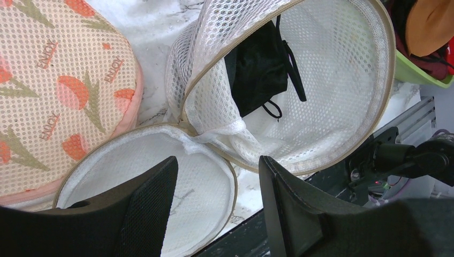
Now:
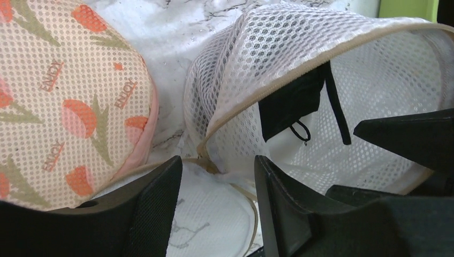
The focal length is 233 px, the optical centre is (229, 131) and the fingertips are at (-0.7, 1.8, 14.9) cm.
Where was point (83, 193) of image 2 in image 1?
[78, 157]
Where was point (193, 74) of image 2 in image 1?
[171, 56]
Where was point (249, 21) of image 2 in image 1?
[213, 0]
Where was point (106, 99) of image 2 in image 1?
[97, 75]
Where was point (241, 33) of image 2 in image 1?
[207, 9]
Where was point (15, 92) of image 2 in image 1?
[14, 69]
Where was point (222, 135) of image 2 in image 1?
[198, 99]
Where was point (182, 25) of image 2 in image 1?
[161, 16]
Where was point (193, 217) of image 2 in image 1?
[178, 184]
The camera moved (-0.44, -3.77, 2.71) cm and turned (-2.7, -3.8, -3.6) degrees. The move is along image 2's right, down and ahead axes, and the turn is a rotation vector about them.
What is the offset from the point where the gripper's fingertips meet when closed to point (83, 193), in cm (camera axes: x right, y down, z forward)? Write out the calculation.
In image 1: (78, 157)
Lens distortion: small
With the camera's turn undone = (78, 157) rotated by (2.7, 3.8, 3.6) degrees = (99, 136)
Parallax in y = 136 - 193 = -57 px
Pixels from centre = 136 - 131 = 5 px
Depth = (focal length * move down - pixels from centre * move ahead) / parallax = (233 * (-3.77) - 5 * 2.71) / (-57) = (-878.41 - 13.55) / (-57) = -891.96 / (-57) = 15.6 cm
Right of the camera = (x - centre x) * depth / focal length = (83 - 229) * 15.6 / 233 = -9.8 cm
Down from the camera = (y - centre y) * depth / focal length = (193 - 131) * 15.6 / 233 = 4.2 cm
Offset = (right, down, depth) - fingertips = (-9.8, 4.2, 15.6) - (-0.7, 1.8, 14.9) = (-9.1, 2.4, 0.7) cm
Would closing now pinch that exact spot? no
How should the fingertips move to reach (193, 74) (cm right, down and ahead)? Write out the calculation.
In image 1: (171, 56)
Lens distortion: small
With the camera's turn undone = (171, 56) rotated by (2.7, 3.8, 3.6) degrees = (191, 42)
Parallax in y = 42 - 74 = -32 px
Pixels from centre = 42 - 131 = -89 px
Depth = (focal length * move down - pixels from centre * move ahead) / parallax = (233 * (-3.77) - (-89) * 2.71) / (-32) = (-878.41 - (-241.19)) / (-32) = -637.22 / (-32) = 19.9 cm
Right of the camera = (x - centre x) * depth / focal length = (193 - 229) * 19.9 / 233 = -3.1 cm
Down from the camera = (y - centre y) * depth / focal length = (74 - 131) * 19.9 / 233 = -4.9 cm
Offset = (right, down, depth) - fingertips = (-3.1, -4.9, 19.9) - (-0.7, 1.8, 14.9) = (-2.4, -6.7, 5.0) cm
Would closing now pinch that exact spot? no
